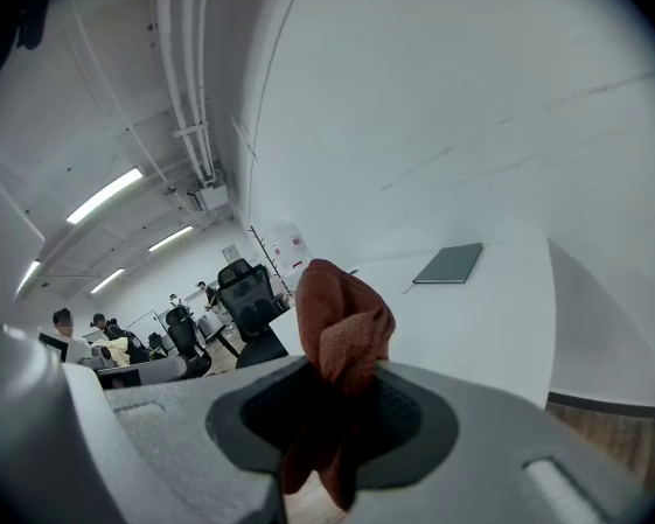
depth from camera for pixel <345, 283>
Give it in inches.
4.5 in
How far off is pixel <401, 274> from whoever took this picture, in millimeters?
617 mm
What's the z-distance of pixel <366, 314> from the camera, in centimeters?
10.0 cm
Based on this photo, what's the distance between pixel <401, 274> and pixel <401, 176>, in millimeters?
373 mm
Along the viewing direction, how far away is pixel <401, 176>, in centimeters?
61.5 cm
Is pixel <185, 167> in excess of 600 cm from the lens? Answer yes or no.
no
